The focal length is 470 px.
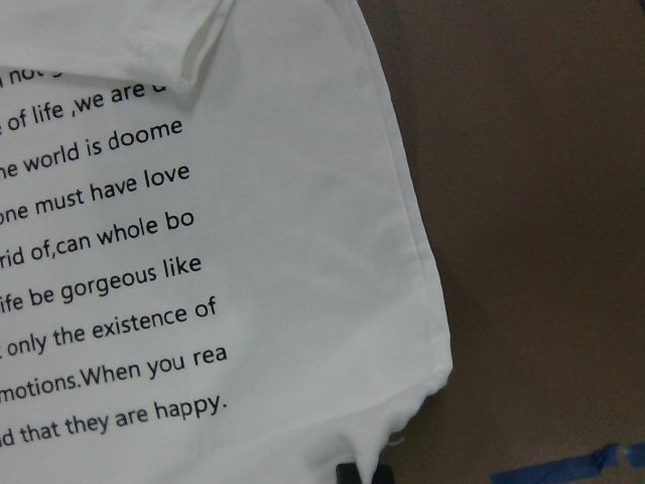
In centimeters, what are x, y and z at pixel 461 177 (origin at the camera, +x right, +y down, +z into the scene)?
(6.2, -2.8, 21.1)

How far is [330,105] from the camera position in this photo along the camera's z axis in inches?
8.54

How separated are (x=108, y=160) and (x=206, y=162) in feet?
0.163

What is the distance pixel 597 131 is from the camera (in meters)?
0.203

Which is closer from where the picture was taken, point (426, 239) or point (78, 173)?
point (426, 239)

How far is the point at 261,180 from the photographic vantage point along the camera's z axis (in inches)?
8.67

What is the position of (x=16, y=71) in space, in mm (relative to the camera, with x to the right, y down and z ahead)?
(-156, -86, 235)

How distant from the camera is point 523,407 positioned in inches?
8.15

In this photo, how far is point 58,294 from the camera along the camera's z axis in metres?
0.232

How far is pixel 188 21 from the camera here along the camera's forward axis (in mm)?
222

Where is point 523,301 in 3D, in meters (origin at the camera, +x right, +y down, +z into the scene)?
(0.089, 0.027, 0.207)

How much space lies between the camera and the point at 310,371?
21.6cm

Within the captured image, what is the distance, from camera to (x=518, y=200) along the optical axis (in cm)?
20.7

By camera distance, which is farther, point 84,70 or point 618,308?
point 84,70

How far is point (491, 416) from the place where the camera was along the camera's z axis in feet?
0.685

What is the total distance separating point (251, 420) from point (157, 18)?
0.197 meters

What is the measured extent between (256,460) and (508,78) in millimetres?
207

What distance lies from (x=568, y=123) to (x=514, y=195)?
39mm

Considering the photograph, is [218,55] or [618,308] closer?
[618,308]

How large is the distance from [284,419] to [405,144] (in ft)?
0.456

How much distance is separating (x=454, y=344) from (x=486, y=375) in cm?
2.0
